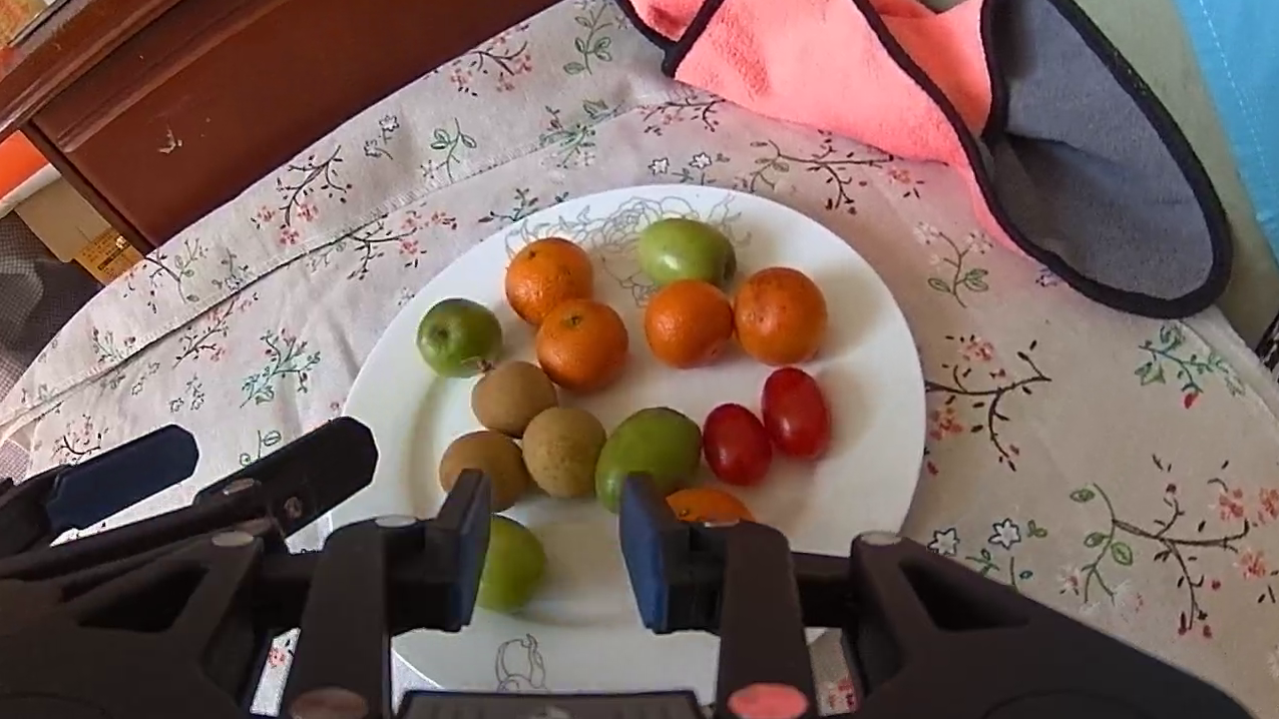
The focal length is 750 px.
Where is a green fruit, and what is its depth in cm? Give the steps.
Location: (660, 442)
Edge pixels: (597, 470), (699, 439)
Span in pixels = √((699 - 597)² + (470 - 439)²) = 107 px
Physical span ≈ 3.1 cm
Depth = focal length · physical span / span in pixels = 750 · 3.1 / 107 = 21.7 cm
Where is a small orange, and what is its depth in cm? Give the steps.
Location: (582, 341)
Edge pixels: (582, 298), (582, 393)
Span in pixels = 393 - 298 = 95 px
Physical span ≈ 3.2 cm
Depth = focal length · physical span / span in pixels = 750 · 3.2 / 95 = 25.3 cm
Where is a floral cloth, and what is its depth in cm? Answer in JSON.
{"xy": [1122, 469], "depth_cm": 17.1}
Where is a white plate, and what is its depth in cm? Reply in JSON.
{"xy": [576, 640], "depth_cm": 20.0}
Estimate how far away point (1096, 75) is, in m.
0.21
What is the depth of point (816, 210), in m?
0.28
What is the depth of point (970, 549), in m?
0.18
